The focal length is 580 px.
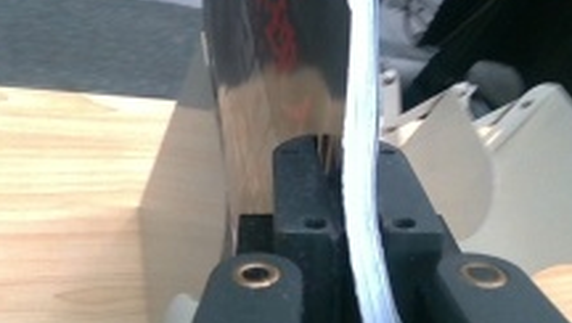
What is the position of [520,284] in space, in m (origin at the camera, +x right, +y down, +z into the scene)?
(0.028, 0.015, 0.069)

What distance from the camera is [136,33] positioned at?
1519 mm

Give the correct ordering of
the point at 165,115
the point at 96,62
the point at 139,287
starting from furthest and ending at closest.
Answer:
the point at 96,62 > the point at 165,115 > the point at 139,287

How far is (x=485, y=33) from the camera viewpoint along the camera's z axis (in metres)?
1.641

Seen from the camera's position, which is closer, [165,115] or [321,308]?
[321,308]

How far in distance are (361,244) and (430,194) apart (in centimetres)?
38.5

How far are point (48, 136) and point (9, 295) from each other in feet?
0.438

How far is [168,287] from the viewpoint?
1.125ft

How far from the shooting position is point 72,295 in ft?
1.206

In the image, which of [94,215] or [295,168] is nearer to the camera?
[295,168]

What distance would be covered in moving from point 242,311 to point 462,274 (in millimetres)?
28

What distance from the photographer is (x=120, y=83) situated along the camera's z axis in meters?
1.385

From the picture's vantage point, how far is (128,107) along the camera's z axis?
0.488 m

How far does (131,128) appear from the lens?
1.557 ft

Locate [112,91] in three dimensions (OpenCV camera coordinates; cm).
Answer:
(-41.5, -16.8, 135.7)

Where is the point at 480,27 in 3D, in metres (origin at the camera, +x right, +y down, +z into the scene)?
(0.550, -0.379, 1.623)

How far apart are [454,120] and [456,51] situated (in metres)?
1.364

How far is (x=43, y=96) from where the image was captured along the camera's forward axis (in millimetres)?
458

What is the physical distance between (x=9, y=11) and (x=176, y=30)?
42.8cm

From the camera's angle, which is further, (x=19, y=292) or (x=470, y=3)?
(x=470, y=3)

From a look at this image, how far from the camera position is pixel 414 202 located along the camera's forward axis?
3.31 inches

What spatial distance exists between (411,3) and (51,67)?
52.71 inches

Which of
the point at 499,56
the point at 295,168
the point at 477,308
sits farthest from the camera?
the point at 499,56
